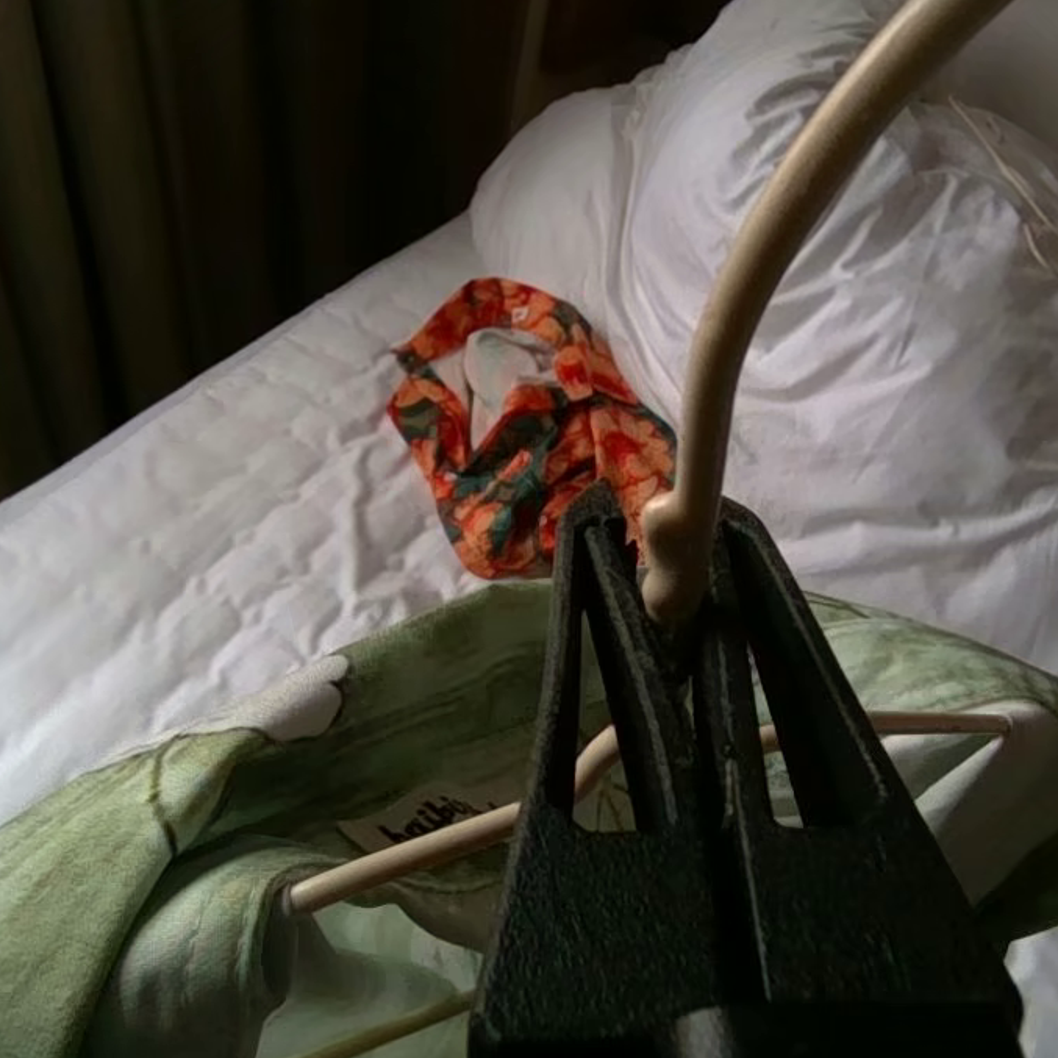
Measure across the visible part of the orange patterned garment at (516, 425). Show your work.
Real size ≈ 22.7 cm
Edge pixels: (420, 473), (621, 375)
Size in pixels = √((621 - 420)² + (473 - 375)²) = 224 px
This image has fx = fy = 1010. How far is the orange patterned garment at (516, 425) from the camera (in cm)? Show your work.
Depth = focal length · real size / size in pixels = 1010 · 22.7 / 224 = 102.4 cm
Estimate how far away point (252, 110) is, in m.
1.708
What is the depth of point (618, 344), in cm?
106.3
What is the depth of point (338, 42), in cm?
177.7
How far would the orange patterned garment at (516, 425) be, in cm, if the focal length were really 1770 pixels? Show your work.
Depth = focal length · real size / size in pixels = 1770 · 22.7 / 224 = 179.4 cm
